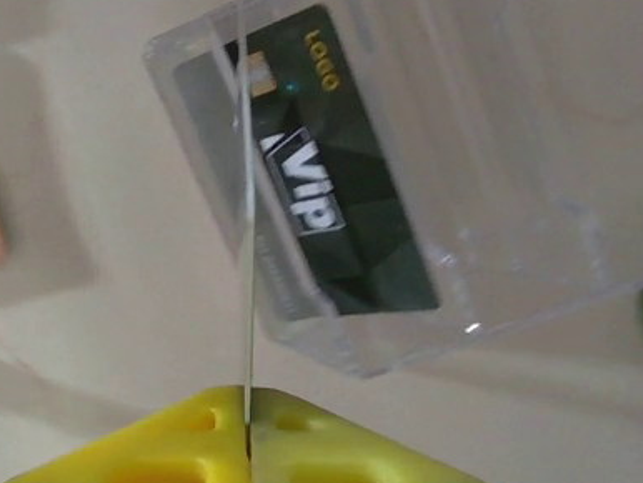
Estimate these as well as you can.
I need to know which of the point at 15,129 and the point at 284,373 is farther from the camera. Answer in a sentence. The point at 284,373 is further.
Which is closest to the camera between the dark card printed VIP at 337,172 and the point at 550,343? Answer in a sentence. It's the dark card printed VIP at 337,172.
Need to know if the point at 490,408 is further from the camera than the point at 164,287. yes
How long would a straight line from the dark card printed VIP at 337,172 to the point at 498,368 be, in inches? Round it. Tell me briefly. Best guess: 4 inches.
I'd like to know the distance between the point at 490,408 and the point at 473,217. I need it in inches. Round it. Answer in a sentence. That's roughly 3 inches.
What depth does the camera see the point at 473,217 at, in inches? Round it. Answer in a sentence. It's about 9 inches away.
What's the z-distance of the point at 498,368 from the camera, in inches? Round it. Tell me briefly. Somewhere near 9 inches.
